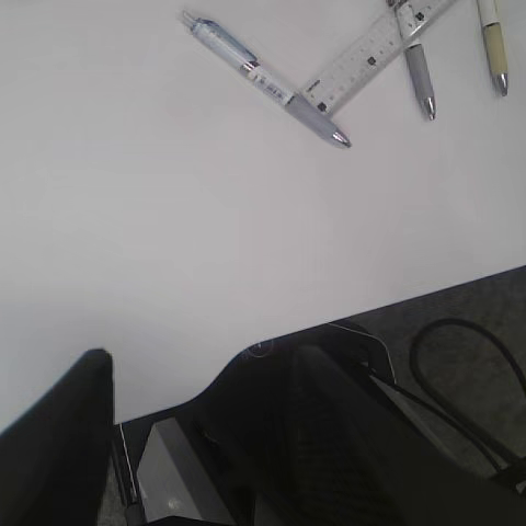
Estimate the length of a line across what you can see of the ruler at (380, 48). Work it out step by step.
Real size ≈ 2.7 cm
Edges: (366, 33), (391, 60)
Apparent size = √((391 - 366)² + (60 - 33)²) = 37 px
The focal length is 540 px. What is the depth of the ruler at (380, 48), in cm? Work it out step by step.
Distance = focal length · real size / apparent size = 540 · 2.7 / 37 = 39.4 cm
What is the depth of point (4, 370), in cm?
33.9
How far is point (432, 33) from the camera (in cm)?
41.1
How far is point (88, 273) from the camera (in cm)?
35.2
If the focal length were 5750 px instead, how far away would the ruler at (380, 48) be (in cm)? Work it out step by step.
Distance = focal length · real size / apparent size = 5750 · 2.7 / 37 = 419.6 cm
